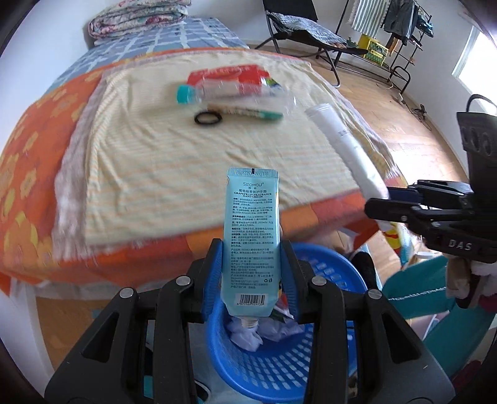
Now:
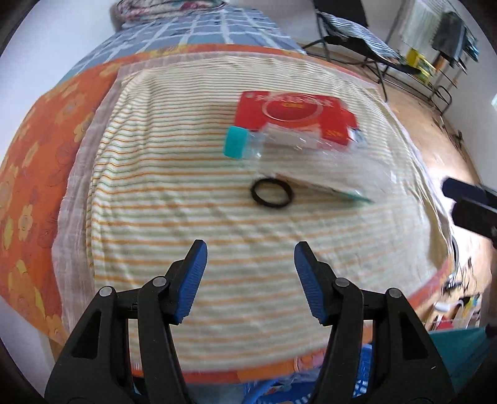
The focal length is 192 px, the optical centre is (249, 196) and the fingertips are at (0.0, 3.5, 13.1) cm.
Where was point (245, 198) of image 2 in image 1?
[191, 123]
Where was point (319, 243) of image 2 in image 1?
[243, 141]
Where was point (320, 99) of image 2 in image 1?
[242, 67]
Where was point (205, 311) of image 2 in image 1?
[162, 186]
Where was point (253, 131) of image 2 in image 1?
[193, 85]
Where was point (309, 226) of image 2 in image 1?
[235, 133]
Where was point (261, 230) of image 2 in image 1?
[202, 137]
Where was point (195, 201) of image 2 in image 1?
[161, 128]
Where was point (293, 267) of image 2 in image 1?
[224, 154]
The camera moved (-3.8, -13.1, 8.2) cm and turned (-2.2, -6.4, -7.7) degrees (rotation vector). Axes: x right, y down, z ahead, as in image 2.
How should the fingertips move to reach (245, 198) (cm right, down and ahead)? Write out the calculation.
Match in image 1: (191, 123)
Lens distortion: too large to triangulate
Depth ≈ 18.7 cm
Right of the camera = (x - centre x) * depth / focal length = (245 - 249) * 18.7 / 192 = -0.4 cm
Down from the camera = (y - centre y) * depth / focal length = (198 - 196) * 18.7 / 192 = 0.2 cm
Offset = (right, down, depth) - fingertips = (-0.4, 0.2, 18.7) - (0.0, 3.5, 13.1) = (-0.4, -3.3, 5.6) cm
Between the fingers? no
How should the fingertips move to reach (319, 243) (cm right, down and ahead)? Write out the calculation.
Match in image 1: (243, 141)
Lens distortion: small
With the camera's turn undone = (243, 141) rotated by (2.2, 6.4, 7.7) degrees = (273, 134)
Parallax in y = 134 - 243 = -109 px
Pixels from centre = 134 - 196 = -62 px
Depth = (focal length * move down - pixels from centre * move ahead) / parallax = (192 * (-13.1) - (-62) * 8.2) / (-109) = (-2515.2 - (-508.4)) / (-109) = -2006.8 / (-109) = 18.4 cm
Right of the camera ≈ 7.2 cm
Down from the camera ≈ 4.8 cm
Offset = (right, down, depth) - fingertips = (7.2, 4.8, 18.4) - (0.0, 3.5, 13.1) = (7.2, 1.3, 5.3) cm
Between the fingers? no
